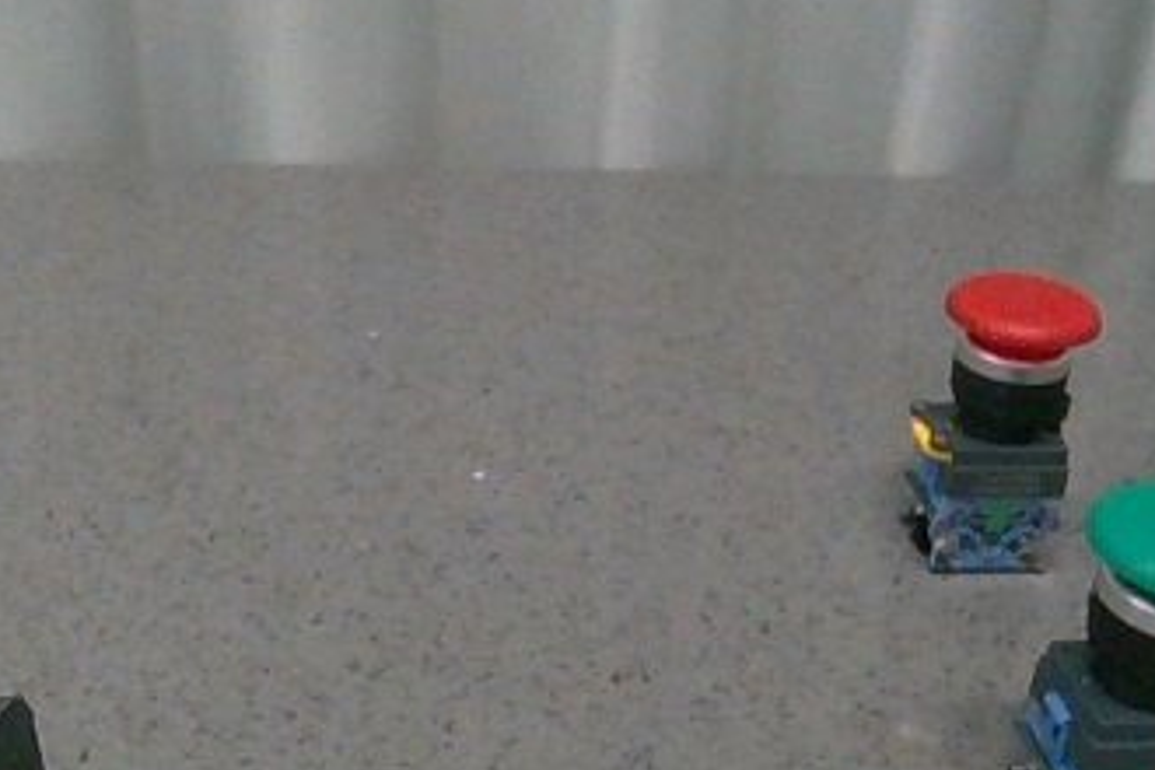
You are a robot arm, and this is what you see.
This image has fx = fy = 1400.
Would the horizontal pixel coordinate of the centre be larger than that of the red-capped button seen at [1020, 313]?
no
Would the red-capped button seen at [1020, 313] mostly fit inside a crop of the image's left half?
no
